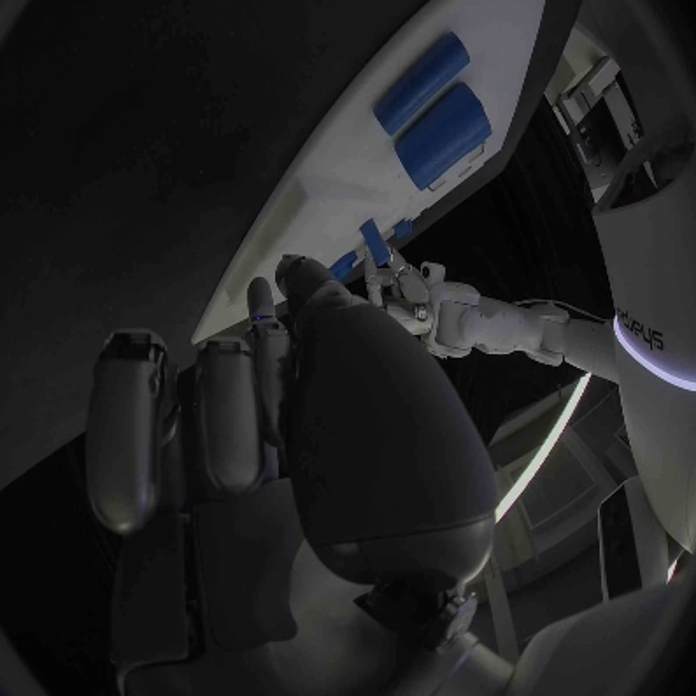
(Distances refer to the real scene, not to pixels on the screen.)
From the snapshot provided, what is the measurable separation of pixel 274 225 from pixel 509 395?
5.085ft

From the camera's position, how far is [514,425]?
7.274 feet

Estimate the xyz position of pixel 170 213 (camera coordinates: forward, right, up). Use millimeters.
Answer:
(80, -79, 50)

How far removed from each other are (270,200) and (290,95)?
5.9 centimetres

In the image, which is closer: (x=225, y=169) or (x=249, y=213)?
(x=225, y=169)

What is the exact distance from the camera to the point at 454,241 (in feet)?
3.974

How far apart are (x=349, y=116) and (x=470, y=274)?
1344 mm

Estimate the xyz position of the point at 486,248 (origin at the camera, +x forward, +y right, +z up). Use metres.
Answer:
(1.217, 0.819, 0.450)

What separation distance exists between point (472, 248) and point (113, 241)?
1.469 metres

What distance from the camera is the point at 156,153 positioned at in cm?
5.3

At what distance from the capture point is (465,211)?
1197 millimetres

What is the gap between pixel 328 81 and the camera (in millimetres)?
74

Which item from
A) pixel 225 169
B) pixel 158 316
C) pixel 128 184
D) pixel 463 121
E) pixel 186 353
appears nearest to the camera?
pixel 128 184

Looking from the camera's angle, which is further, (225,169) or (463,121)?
(463,121)

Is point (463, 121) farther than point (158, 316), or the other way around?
point (158, 316)

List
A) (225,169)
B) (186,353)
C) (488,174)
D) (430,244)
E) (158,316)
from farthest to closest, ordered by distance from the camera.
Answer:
(430,244) > (488,174) > (186,353) > (158,316) > (225,169)

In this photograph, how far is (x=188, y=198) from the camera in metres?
0.082

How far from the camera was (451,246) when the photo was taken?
121.4cm

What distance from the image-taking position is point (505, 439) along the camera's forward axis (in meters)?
2.234

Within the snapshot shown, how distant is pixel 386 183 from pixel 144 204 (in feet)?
0.639

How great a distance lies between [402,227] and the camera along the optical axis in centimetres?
36.1

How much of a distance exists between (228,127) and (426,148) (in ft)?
0.377

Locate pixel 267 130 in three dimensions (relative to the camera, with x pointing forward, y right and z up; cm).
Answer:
(8.0, -3.2, 7.5)
